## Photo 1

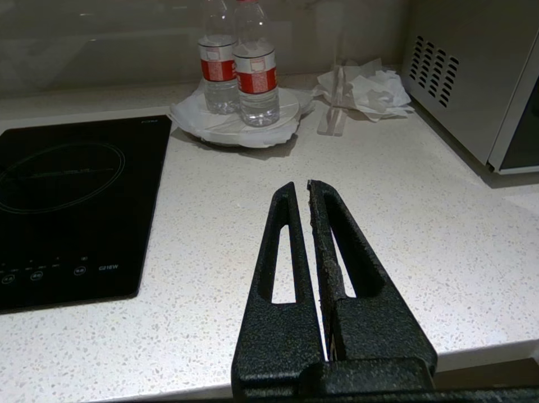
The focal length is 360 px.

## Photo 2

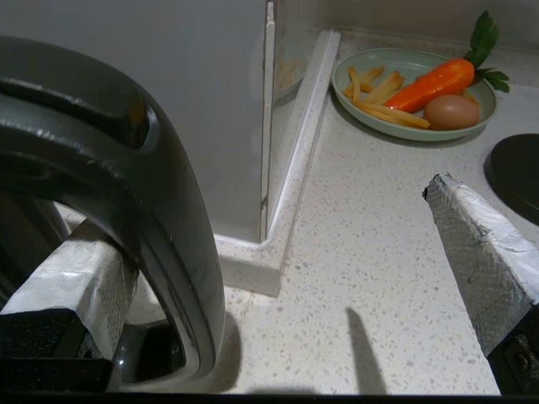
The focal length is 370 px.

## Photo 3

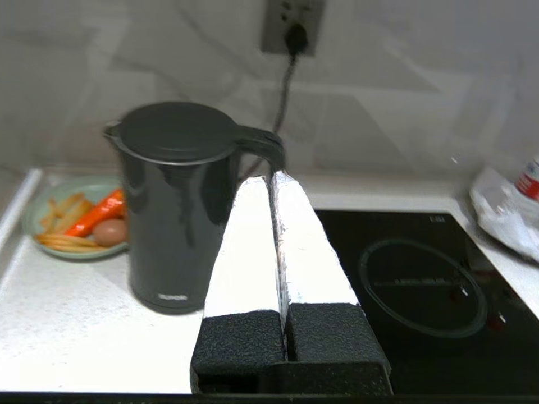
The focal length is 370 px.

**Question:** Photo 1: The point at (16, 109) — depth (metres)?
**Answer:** 0.723 meters.

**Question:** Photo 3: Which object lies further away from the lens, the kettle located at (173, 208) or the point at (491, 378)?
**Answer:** The point at (491, 378).

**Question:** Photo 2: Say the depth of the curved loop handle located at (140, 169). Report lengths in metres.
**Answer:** 0.074 meters.

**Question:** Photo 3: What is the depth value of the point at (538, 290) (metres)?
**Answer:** 0.630 meters.

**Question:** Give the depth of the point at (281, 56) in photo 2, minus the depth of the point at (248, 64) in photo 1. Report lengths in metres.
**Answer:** -0.354 meters.

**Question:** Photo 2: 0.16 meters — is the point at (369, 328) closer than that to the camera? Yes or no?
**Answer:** No.

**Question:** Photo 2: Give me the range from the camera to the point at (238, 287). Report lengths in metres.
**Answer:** 0.285 meters.

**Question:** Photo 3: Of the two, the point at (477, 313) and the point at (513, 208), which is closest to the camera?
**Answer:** The point at (477, 313).

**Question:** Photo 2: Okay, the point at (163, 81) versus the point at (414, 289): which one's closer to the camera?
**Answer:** The point at (163, 81).

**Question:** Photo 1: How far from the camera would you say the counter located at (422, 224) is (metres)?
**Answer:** 0.455 meters.

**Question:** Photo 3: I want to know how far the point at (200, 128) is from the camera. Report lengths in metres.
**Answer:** 0.389 meters.

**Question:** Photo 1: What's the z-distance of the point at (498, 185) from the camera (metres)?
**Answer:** 0.512 meters.

